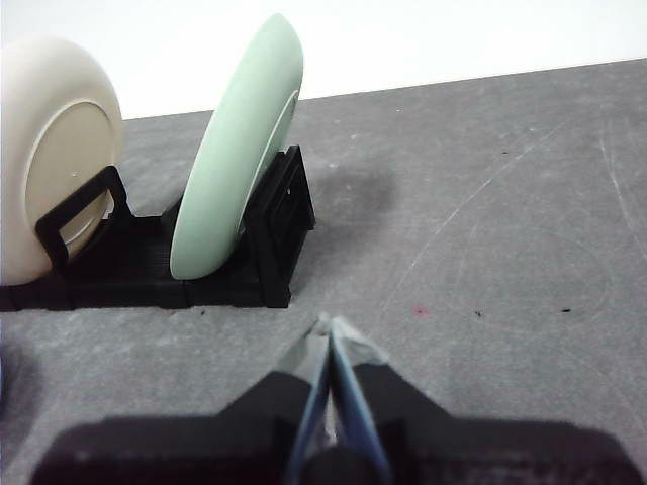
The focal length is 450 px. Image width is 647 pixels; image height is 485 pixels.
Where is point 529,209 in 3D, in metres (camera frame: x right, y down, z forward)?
(0.167, -0.027, 0.387)

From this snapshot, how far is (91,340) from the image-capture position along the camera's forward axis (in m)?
0.34

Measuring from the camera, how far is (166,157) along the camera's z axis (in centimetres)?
63.6

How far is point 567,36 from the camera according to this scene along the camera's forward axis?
2.185 feet

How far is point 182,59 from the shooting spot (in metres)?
0.76

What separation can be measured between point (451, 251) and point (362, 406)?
0.948 feet

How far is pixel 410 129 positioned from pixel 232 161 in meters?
0.38

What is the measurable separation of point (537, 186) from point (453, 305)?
0.18 metres

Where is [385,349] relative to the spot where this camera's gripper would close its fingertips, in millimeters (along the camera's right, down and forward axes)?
(34, 42, 151)

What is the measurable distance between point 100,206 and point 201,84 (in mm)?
432

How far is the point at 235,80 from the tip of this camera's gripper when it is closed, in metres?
0.17

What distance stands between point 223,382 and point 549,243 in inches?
10.03

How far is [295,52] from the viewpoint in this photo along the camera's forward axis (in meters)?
0.29

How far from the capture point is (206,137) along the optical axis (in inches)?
9.38

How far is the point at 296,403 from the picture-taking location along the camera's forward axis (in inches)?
3.29

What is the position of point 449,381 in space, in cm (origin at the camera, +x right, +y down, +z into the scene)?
(6.6, 7.9, 25.8)

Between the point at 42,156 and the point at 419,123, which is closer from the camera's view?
the point at 42,156

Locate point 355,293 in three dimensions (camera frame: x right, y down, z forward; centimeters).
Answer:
(1.7, 3.9, 33.4)

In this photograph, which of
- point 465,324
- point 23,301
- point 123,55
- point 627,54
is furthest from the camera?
point 123,55

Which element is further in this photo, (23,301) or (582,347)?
(23,301)

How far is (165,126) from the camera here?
0.75 metres

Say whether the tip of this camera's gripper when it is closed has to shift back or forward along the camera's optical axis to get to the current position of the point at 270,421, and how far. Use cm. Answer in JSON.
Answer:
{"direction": "back", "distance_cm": 7.7}

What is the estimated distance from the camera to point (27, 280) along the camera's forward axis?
35.9cm

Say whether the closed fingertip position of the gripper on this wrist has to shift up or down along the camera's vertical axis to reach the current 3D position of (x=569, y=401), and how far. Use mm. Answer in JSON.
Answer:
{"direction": "down", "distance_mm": 57}

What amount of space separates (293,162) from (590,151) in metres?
0.30

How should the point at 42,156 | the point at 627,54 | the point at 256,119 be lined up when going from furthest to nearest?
the point at 627,54, the point at 42,156, the point at 256,119

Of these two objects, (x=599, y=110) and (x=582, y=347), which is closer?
(x=582, y=347)
